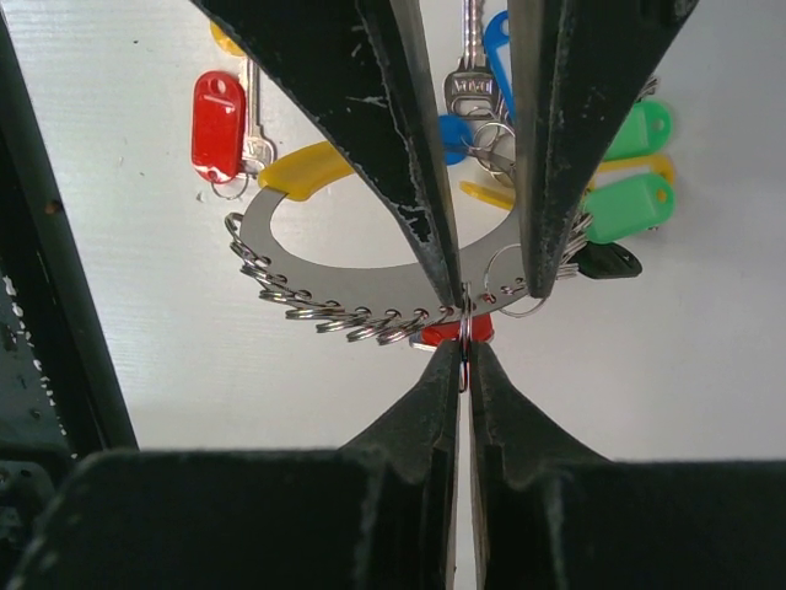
**To guide a person at the camera from the red-tagged key at <219, 97> to the red tag at <442, 332>, do I say go right or left?**
right

**Which way, right or left, is the correct direction to pan the camera to centre the red-tagged key at <219, 97>?**
left

**If a background remover erased everything farther away than the nearer of the red-tagged key at <219, 97> and the red tag at <442, 332>, would the red-tagged key at <219, 97> be erased?**
yes

**In a re-render with exponential distance fog, which would show stronger contrast, the red tag at <442, 332> or the red-tagged key at <219, 97>?**
the red tag

